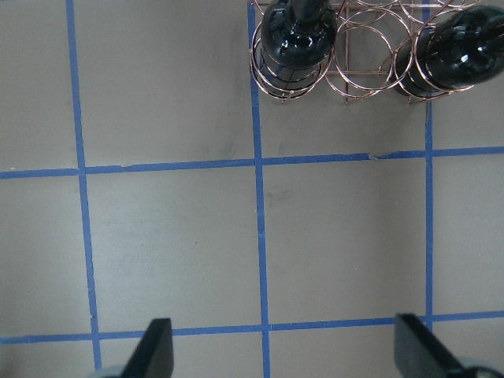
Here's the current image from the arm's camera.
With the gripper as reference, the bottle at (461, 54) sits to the right.
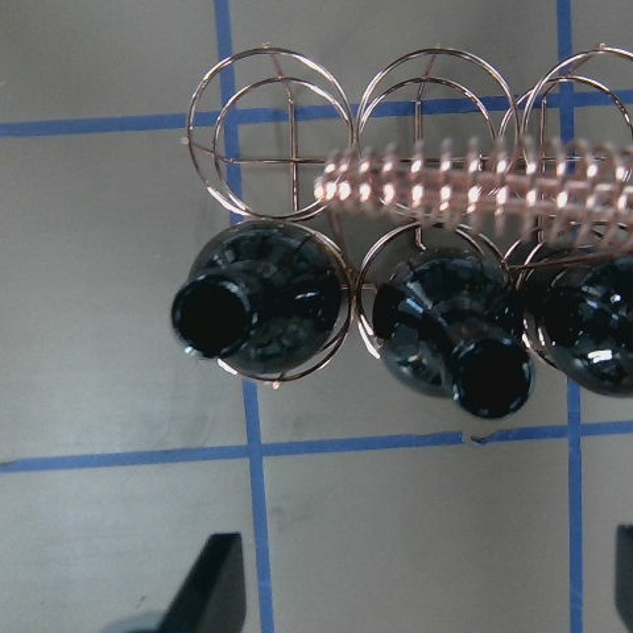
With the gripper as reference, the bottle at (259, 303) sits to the left.
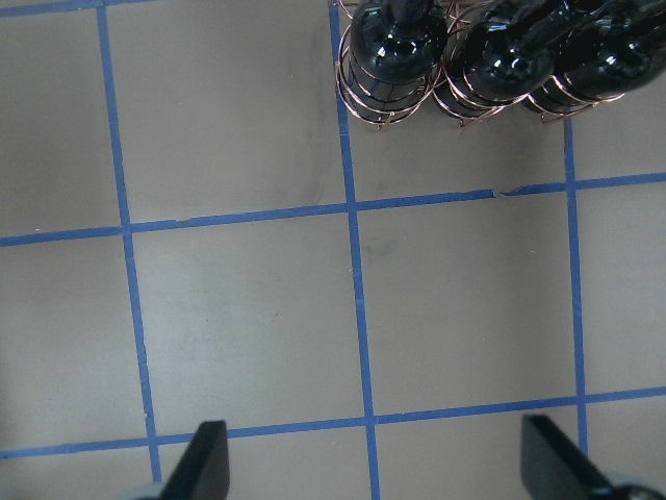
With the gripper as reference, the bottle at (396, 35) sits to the right.
